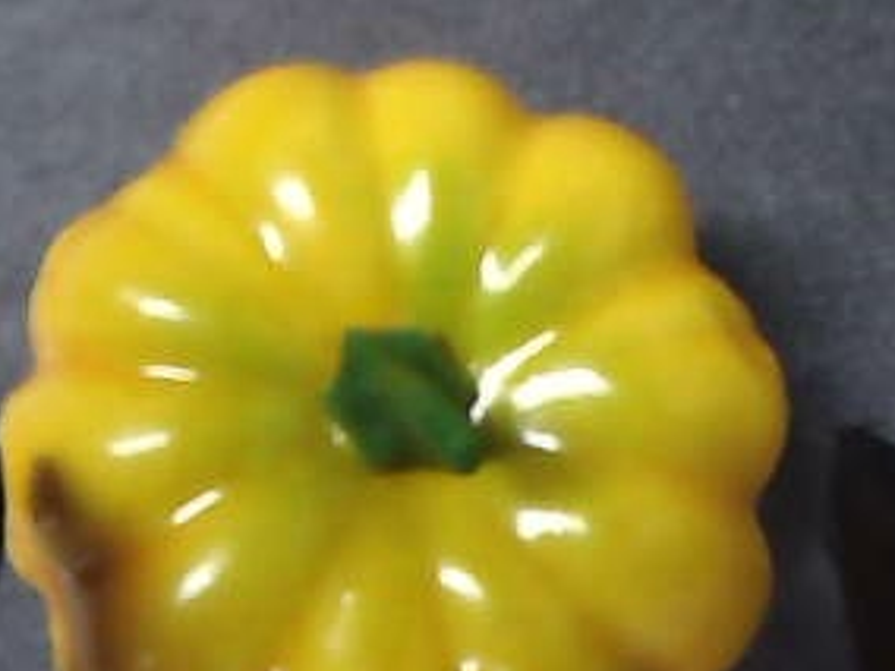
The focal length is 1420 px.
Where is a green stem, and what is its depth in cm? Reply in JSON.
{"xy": [401, 395], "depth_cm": 12.4}
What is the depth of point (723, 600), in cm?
12.8
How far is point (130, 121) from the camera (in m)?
0.191
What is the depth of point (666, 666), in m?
0.127
